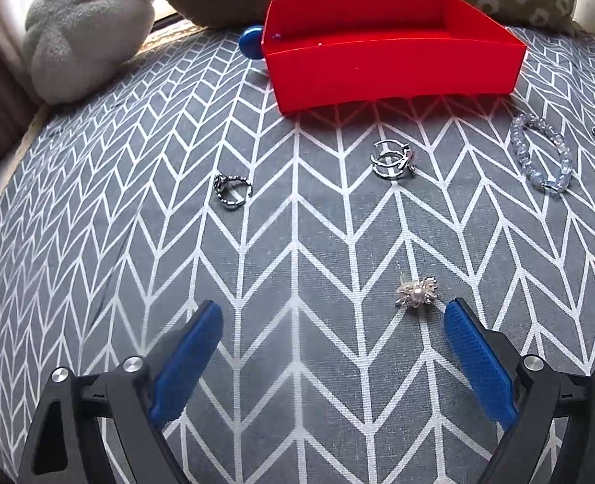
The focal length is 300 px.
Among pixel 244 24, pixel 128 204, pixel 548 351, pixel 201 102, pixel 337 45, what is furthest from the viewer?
pixel 244 24

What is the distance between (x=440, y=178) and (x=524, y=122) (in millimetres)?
101

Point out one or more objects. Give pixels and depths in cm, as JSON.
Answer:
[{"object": "grey chevron-patterned bedspread", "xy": [322, 381], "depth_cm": 11.5}]

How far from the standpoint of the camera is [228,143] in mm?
203

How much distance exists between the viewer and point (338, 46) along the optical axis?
0.16m

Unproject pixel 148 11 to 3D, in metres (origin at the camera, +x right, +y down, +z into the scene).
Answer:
(-0.258, -0.362, 0.322)

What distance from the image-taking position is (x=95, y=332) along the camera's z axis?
14.7 centimetres

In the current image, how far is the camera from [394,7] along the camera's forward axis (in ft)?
0.82

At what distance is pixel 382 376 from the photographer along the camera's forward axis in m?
0.11

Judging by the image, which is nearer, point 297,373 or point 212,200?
point 297,373

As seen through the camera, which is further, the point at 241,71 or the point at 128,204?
the point at 241,71

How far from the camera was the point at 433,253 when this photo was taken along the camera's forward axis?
133mm

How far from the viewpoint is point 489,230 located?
0.430 feet

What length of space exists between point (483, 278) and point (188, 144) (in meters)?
0.22

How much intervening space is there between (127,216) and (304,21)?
0.922 feet

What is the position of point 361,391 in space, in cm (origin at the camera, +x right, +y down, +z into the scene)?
(2.5, 6.3, 10.9)

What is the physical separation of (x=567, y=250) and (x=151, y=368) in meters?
0.20

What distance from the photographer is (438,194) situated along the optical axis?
148 millimetres
